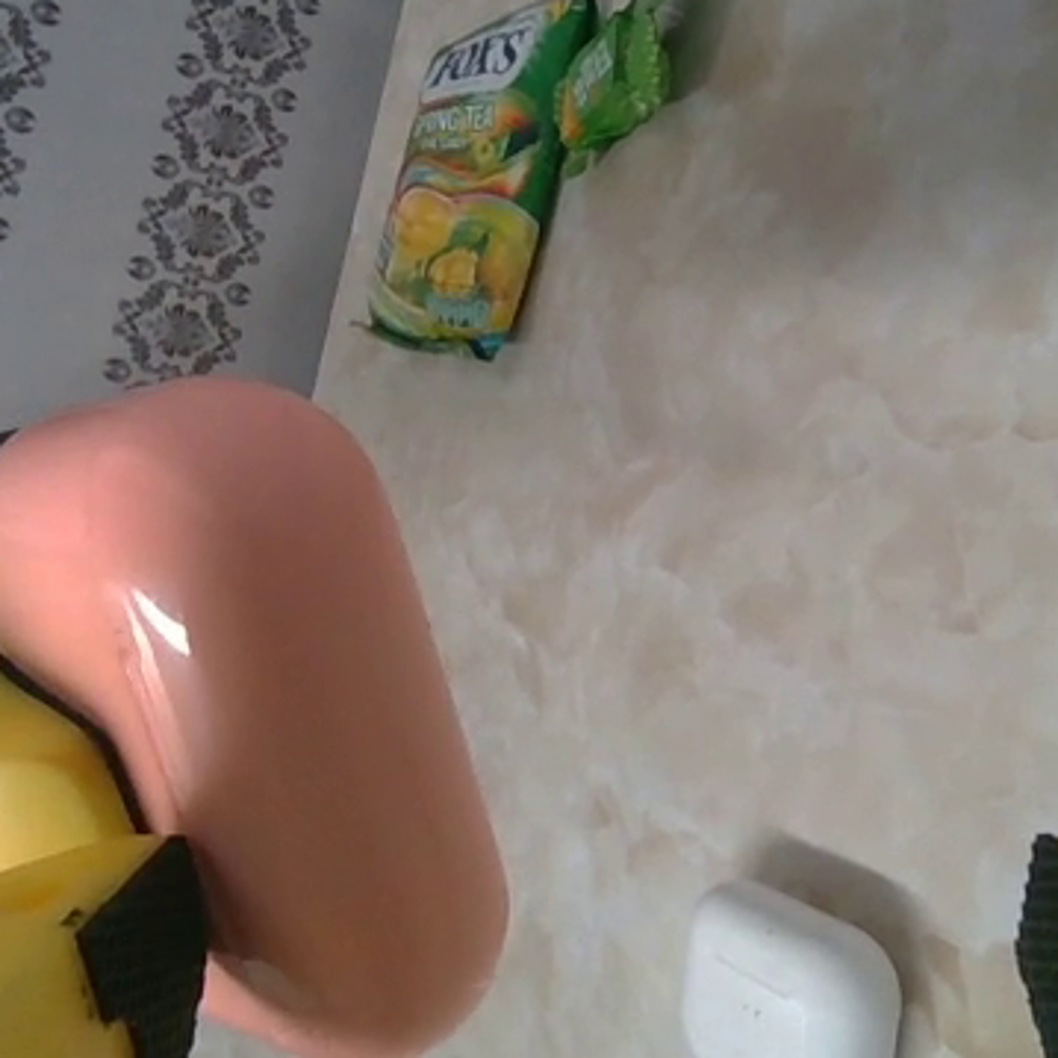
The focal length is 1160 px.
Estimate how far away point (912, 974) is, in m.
0.246
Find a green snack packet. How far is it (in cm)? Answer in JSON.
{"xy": [478, 181], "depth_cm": 47.0}
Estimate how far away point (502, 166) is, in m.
0.460
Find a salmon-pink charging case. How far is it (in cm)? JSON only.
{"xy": [190, 564], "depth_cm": 8.1}
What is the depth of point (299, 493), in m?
0.085
